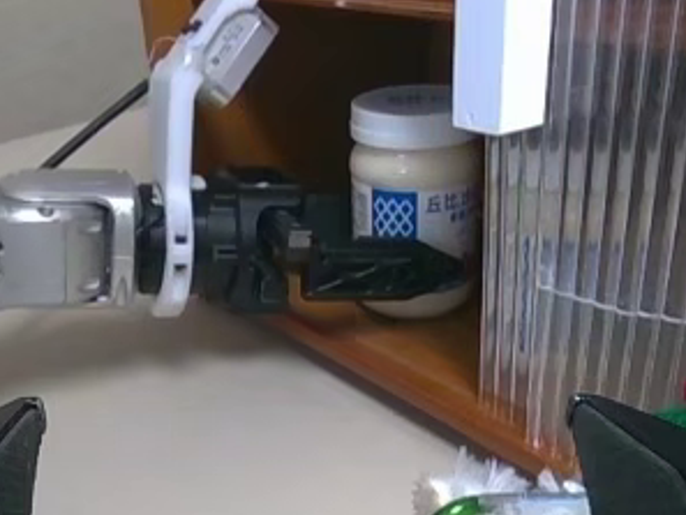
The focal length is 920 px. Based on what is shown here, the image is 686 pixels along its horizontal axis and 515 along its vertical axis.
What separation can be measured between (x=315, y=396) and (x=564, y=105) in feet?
0.569

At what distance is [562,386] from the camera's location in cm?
29.8

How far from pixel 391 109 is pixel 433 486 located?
0.647ft

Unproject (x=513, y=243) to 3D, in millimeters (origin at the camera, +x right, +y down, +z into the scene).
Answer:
(53, -3, 295)

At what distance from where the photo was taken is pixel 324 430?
364 mm

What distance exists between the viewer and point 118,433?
369 mm

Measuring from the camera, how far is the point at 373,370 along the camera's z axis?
365 millimetres

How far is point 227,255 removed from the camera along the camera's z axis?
0.365 metres

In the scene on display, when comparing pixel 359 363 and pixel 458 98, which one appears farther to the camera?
pixel 359 363

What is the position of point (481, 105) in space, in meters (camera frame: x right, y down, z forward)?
(0.037, -0.041, 0.260)

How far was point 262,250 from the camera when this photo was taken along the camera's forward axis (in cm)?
36.7

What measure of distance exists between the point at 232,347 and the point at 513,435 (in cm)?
15.9

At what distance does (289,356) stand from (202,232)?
0.084 metres

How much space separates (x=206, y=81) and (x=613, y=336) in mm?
179

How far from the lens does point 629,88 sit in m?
0.249

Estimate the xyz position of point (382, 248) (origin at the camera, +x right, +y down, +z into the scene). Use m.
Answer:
(0.015, -0.003, 0.363)

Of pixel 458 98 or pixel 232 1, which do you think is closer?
pixel 458 98

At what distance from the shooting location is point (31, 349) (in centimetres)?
43.0

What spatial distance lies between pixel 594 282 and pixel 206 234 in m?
0.154

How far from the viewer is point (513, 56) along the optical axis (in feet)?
0.832
